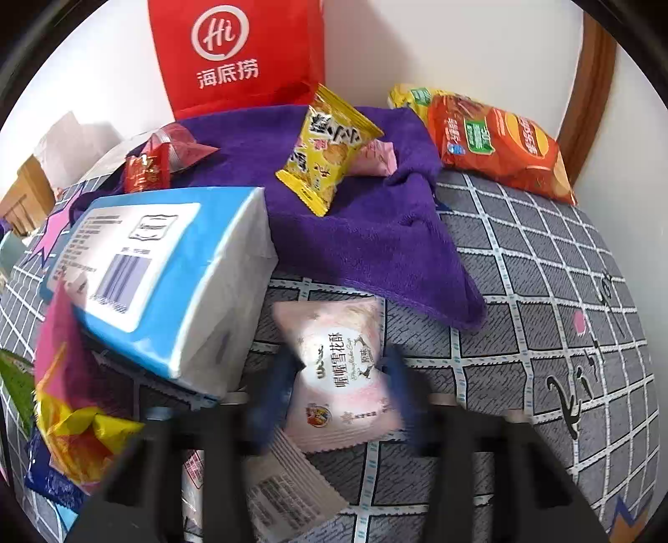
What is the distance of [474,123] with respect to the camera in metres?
0.197

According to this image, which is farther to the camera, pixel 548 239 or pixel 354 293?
pixel 548 239

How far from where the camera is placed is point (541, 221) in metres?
0.189

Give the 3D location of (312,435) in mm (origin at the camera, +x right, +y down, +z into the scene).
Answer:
(-11, 60, 90)

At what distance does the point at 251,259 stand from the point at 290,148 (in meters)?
0.176

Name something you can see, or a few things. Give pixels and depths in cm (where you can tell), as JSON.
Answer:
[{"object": "blue tissue pack", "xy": [167, 267], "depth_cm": 8.0}, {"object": "purple towel", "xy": [376, 234], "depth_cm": 12.3}, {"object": "chip bag", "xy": [497, 142], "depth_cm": 19.5}, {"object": "pink snowflake-crisp packet", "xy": [340, 372], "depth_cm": 9.9}, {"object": "red paper bag", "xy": [234, 54]}, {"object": "bed", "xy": [543, 293], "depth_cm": 13.9}]

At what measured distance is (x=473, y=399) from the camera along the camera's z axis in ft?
0.344

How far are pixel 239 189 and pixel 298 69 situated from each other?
246 mm

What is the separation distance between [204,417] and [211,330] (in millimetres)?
31

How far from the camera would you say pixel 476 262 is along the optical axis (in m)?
0.154

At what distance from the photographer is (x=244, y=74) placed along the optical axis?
0.226m

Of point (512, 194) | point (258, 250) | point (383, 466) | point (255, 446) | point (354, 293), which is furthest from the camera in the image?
point (512, 194)

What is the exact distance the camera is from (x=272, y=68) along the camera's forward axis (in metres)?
0.222

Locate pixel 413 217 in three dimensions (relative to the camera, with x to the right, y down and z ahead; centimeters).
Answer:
(3.9, -3.5, 12.7)

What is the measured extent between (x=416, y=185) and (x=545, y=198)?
204 mm

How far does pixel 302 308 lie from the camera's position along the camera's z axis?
0.123 m

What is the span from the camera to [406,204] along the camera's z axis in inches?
5.66

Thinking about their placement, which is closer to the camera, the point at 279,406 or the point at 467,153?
the point at 279,406
